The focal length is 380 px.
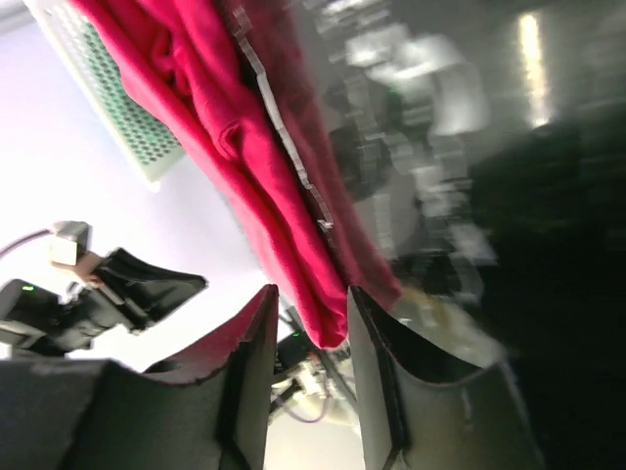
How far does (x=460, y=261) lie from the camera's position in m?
0.08

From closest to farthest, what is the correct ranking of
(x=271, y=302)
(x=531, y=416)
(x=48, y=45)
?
(x=531, y=416) < (x=271, y=302) < (x=48, y=45)

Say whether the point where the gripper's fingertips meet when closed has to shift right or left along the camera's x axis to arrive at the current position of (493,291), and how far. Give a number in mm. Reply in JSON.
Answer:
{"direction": "right", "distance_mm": 37}

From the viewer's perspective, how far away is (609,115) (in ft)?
0.13

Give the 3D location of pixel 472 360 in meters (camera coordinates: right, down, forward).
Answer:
(0.042, 0.033, 0.103)

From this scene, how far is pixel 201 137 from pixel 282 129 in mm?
42

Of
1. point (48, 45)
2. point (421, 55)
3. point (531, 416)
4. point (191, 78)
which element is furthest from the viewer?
point (48, 45)

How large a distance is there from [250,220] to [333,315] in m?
0.07

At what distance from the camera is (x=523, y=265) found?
64 mm

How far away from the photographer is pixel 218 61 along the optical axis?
0.483ft

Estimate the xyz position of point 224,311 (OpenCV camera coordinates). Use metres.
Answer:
(-0.263, 0.206, 1.088)

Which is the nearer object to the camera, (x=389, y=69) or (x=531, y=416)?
(x=531, y=416)

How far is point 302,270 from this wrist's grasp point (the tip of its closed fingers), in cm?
5.0

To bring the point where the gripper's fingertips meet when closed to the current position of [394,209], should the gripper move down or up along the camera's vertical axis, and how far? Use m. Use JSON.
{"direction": "up", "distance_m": 0.027}

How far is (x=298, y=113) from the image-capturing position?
0.396 feet

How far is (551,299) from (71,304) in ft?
1.76

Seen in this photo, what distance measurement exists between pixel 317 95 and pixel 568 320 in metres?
0.08

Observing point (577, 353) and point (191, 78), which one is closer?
point (577, 353)

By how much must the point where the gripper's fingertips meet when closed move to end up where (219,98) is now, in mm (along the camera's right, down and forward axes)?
(-37, -76, 3)

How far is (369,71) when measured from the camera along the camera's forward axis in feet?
0.24

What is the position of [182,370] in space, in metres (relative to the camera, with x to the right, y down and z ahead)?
(-0.024, 0.023, 0.067)

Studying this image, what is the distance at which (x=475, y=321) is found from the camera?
90mm

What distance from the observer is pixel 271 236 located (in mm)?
187

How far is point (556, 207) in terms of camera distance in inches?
2.01

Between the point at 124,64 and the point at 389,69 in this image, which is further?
the point at 124,64

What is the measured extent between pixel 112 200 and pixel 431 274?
0.93m

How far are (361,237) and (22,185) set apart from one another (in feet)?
3.05
